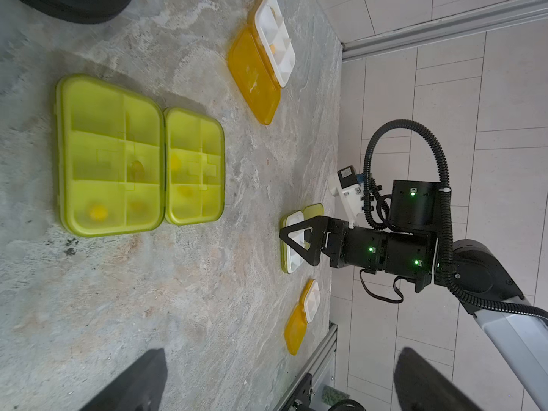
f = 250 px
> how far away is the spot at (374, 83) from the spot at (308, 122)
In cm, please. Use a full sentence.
Between the spot at (308, 122) and the spot at (374, 83), the distance is 28.5 centimeters.
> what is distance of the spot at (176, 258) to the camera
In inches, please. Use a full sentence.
The estimated depth of the spot at (176, 258) from the camera is 9.5 inches.
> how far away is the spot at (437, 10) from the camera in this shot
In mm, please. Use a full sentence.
The depth of the spot at (437, 10) is 512 millimeters.
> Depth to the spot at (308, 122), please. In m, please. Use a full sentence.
From the lens, the spot at (308, 122) is about 0.471 meters away.
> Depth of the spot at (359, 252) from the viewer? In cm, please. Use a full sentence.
Relative to the camera, the spot at (359, 252) sits at a depth of 35.5 centimeters.
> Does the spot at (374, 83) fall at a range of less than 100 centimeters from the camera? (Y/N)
Y
